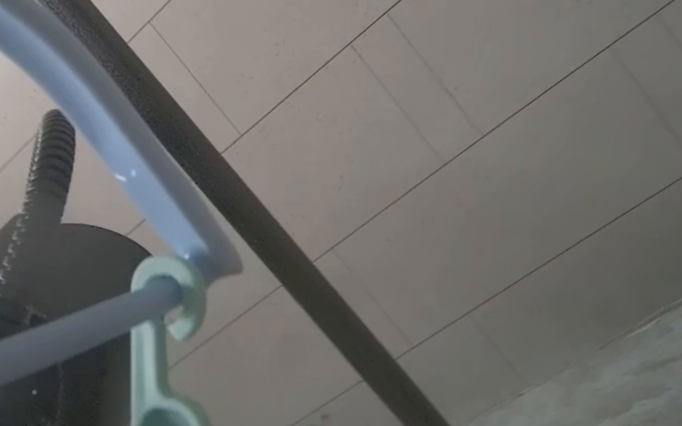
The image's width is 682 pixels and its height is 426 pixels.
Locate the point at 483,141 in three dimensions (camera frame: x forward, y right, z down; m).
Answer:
(0.550, 0.116, -0.061)

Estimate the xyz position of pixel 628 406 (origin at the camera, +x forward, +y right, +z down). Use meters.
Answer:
(0.513, 0.195, 0.125)

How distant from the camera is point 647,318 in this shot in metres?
0.618

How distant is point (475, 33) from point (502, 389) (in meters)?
0.323

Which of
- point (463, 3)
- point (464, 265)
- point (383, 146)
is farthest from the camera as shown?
point (464, 265)

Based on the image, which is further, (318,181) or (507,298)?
(507,298)

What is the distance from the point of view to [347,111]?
53.4 centimetres

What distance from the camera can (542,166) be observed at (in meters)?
0.560

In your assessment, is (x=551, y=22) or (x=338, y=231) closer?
(x=551, y=22)

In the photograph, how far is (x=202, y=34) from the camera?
500 mm

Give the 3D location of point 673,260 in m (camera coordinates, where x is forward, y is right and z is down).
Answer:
(0.597, 0.268, 0.030)

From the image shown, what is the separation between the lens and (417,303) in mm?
607

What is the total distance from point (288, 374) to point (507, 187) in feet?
0.906

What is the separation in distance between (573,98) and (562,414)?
0.770 feet

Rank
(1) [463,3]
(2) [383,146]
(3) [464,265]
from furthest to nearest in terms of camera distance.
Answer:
(3) [464,265] → (2) [383,146] → (1) [463,3]

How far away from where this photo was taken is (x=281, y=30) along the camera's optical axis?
19.80 inches

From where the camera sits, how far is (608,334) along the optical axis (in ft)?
2.047

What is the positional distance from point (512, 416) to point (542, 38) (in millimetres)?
294

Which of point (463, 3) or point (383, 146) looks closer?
point (463, 3)

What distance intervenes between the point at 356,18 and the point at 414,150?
0.123 metres

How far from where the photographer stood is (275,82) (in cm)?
52.0

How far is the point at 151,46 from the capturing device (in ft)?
1.641

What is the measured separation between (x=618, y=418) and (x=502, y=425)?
0.292 ft
